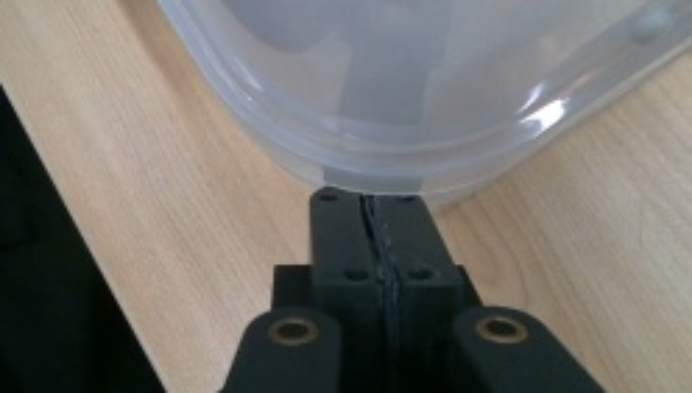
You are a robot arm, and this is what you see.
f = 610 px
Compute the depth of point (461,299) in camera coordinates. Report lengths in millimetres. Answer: 82 mm.
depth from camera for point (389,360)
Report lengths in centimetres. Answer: 8.3 cm.
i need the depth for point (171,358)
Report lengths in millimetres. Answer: 209 mm.
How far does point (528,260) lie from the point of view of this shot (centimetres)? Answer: 20.4 cm.
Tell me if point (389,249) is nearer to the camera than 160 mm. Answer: Yes.
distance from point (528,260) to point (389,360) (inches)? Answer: 5.3 in.
